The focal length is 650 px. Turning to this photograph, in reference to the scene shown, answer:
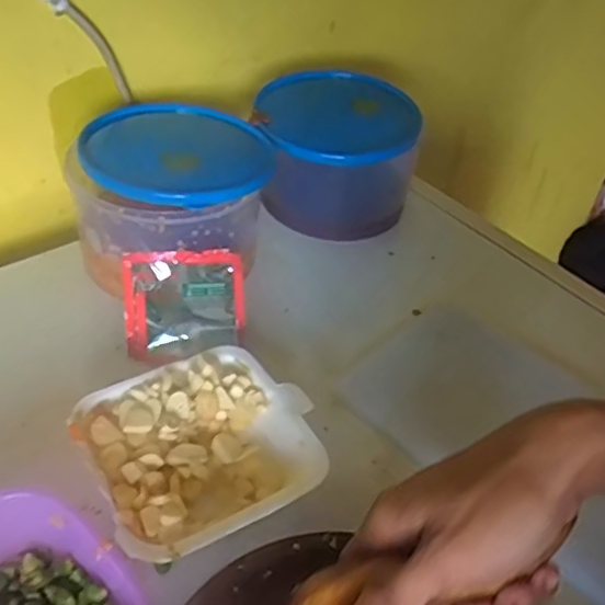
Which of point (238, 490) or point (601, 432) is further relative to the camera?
point (238, 490)

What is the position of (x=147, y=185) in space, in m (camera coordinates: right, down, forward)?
(-0.111, -0.084, 0.464)

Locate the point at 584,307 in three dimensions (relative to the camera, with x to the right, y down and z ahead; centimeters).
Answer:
(24.7, 0.4, 56.6)

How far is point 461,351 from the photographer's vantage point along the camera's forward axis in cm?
49.6

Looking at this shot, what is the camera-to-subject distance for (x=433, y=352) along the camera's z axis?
19.57 inches

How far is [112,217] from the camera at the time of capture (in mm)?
456

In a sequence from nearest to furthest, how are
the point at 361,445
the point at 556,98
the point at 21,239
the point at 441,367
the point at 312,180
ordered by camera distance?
1. the point at 361,445
2. the point at 441,367
3. the point at 312,180
4. the point at 21,239
5. the point at 556,98

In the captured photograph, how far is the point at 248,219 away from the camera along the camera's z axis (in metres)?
0.562

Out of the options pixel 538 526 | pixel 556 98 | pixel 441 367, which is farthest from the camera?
pixel 556 98

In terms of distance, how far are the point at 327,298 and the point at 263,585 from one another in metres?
0.258

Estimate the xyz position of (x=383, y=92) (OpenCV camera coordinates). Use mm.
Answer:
(74, -192, 591)

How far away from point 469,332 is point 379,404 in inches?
4.08

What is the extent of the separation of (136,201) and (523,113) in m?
0.950

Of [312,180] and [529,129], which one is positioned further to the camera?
[529,129]

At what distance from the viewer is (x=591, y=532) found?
0.385m

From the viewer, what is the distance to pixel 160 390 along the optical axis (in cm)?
41.0

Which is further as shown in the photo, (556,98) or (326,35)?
(556,98)

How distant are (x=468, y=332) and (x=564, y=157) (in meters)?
0.932

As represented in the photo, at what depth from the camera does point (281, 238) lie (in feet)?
1.932

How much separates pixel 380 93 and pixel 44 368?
37.0 cm

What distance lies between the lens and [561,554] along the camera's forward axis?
38.2cm

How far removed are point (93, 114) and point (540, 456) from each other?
0.469 m

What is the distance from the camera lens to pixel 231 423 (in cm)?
42.4
